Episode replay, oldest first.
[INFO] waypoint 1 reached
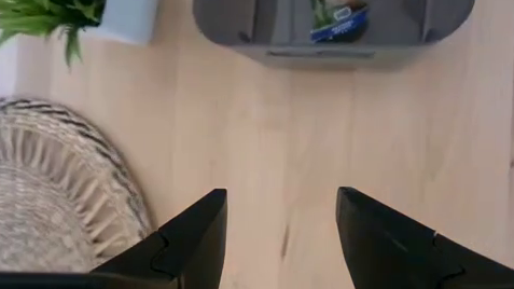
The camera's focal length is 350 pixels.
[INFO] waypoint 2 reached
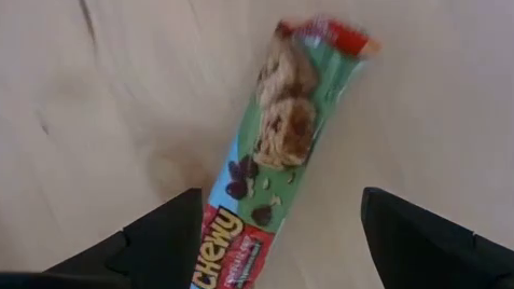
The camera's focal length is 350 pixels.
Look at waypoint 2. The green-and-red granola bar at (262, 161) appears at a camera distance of 13.4 centimetres.
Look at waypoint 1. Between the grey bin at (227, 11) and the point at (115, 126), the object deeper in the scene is the point at (115, 126).
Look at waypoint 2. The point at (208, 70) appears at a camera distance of 15.1 centimetres.
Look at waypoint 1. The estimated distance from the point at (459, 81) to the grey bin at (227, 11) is 15.9 centimetres.
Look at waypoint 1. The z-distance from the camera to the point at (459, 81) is 23.5 centimetres.
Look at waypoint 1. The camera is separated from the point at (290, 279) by 26.0 centimetres.
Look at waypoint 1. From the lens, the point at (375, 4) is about 24.7 centimetres away.
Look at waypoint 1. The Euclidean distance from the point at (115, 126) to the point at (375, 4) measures 23.3 centimetres.
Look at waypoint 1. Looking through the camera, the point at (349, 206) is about 9.2 centimetres away.
